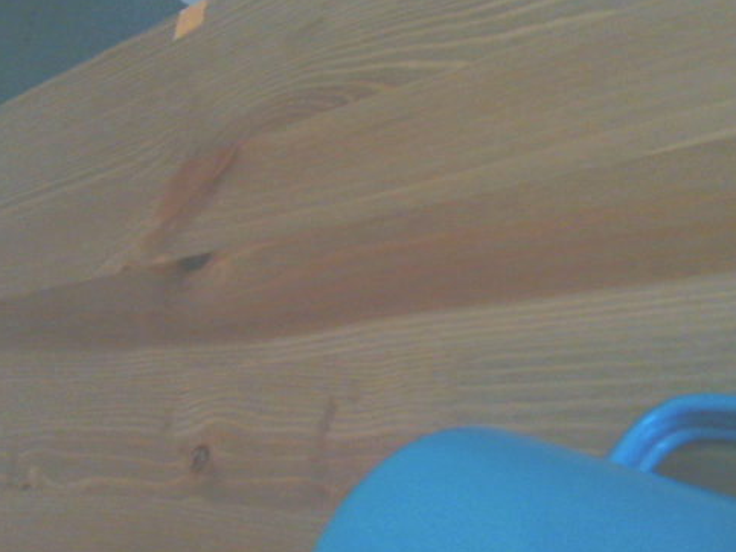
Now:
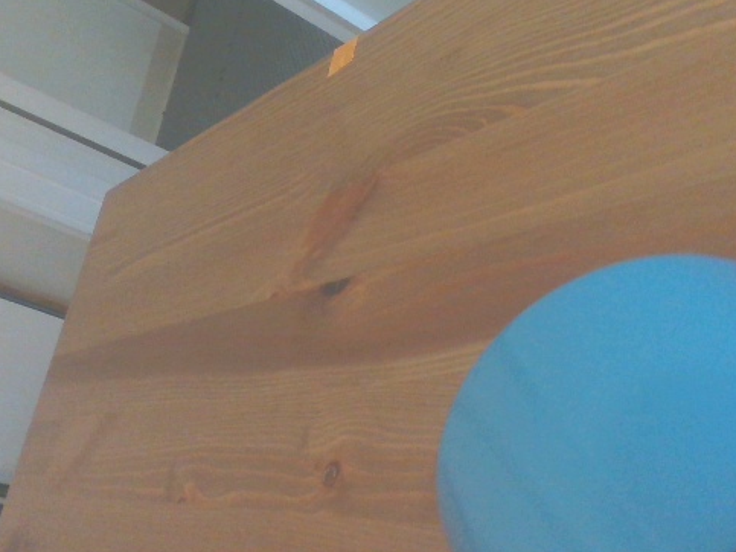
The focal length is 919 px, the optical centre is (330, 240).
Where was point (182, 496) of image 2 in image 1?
[26, 482]
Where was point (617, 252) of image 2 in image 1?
[490, 235]
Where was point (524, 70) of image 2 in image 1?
[391, 48]
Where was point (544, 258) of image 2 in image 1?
[417, 239]
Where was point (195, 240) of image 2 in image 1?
[31, 207]
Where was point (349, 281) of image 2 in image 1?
[210, 257]
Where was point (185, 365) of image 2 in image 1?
[24, 342]
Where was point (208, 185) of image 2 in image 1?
[42, 148]
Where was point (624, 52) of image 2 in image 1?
[492, 36]
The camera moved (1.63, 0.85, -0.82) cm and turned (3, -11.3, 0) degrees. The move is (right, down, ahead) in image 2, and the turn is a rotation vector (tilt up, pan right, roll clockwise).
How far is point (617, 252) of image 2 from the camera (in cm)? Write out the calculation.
Same point in image 1: (490, 235)
Lens distortion: small
With the camera's turn undone = (490, 235) rotated by (-3, 11.3, 0) degrees = (686, 284)
Parallax in x = 686 - 617 = 69 px
Pixels from centre = 686 - 330 = 356 px
Depth = (focal length * move right - pixels from centre * move ahead) / parallax = (919 * 1.63 - 356 * (-0.82)) / 69 = (1497.97 - (-291.92)) / 69 = 1789.89 / 69 = 25.9 cm
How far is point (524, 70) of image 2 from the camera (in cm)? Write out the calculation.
Same point in image 1: (391, 48)
Lens distortion: small
With the camera's turn undone = (391, 48) rotated by (-3, 11.3, 0) degrees = (576, 92)
Parallax in x = 576 - 524 = 52 px
Pixels from centre = 576 - 330 = 246 px
Depth = (focal length * move right - pixels from centre * move ahead) / parallax = (919 * 1.63 - 246 * (-0.82)) / 52 = (1497.97 - (-201.72)) / 52 = 1699.69 / 52 = 32.7 cm
